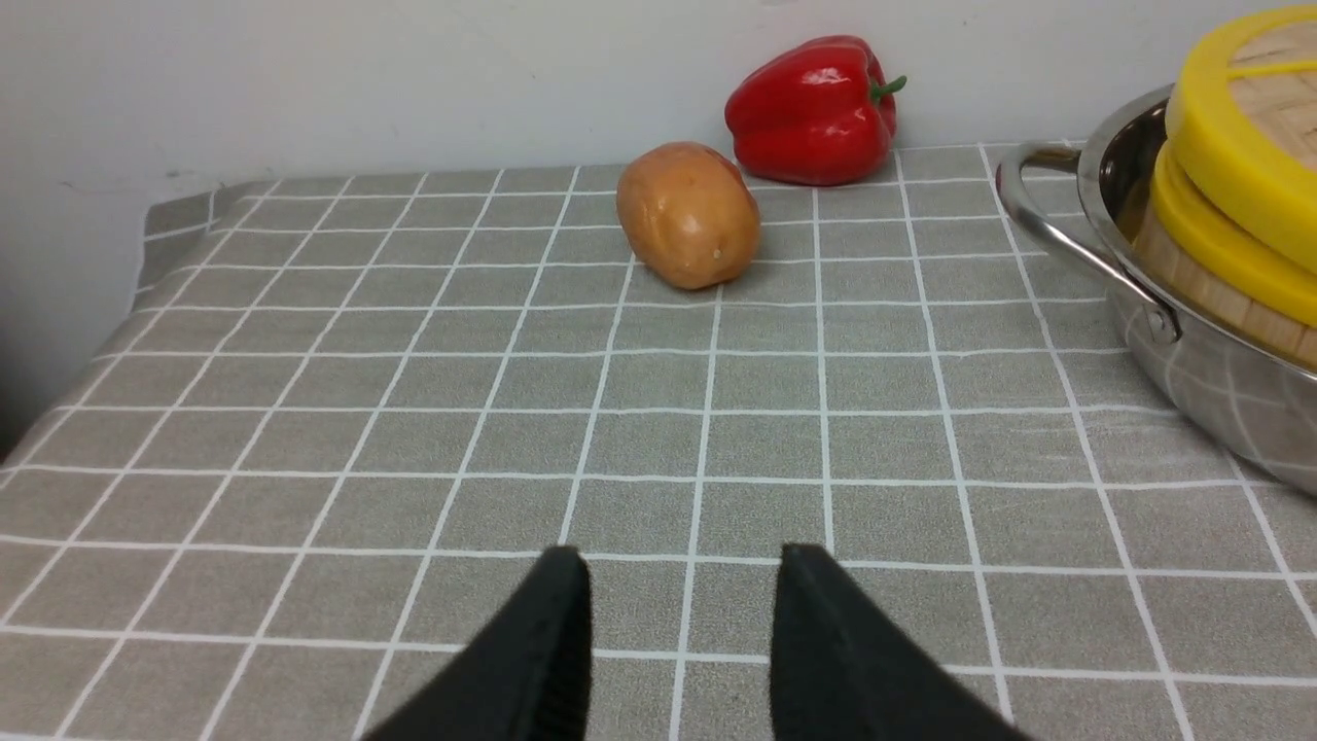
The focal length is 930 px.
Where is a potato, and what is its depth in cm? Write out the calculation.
Position in the image: (689, 215)
Edge pixels: (631, 245), (747, 187)
Apparent size = √((747 - 631)² + (245 - 187)²) = 130 px
Real size ≈ 6.0 cm
Depth = focal length · real size / apparent size = 930 · 6.0 / 130 = 42.9 cm
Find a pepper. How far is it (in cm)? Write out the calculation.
Position in the image: (812, 108)
Edge pixels: (733, 141), (892, 93)
Apparent size = √((892 - 733)² + (141 - 93)²) = 166 px
Real size ≈ 8.8 cm
Depth = focal length · real size / apparent size = 930 · 8.8 / 166 = 49.3 cm
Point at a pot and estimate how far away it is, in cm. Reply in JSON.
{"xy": [1182, 380], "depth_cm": 32.4}
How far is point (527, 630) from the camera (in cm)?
9.1
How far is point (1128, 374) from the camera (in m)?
0.368
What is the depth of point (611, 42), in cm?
52.1
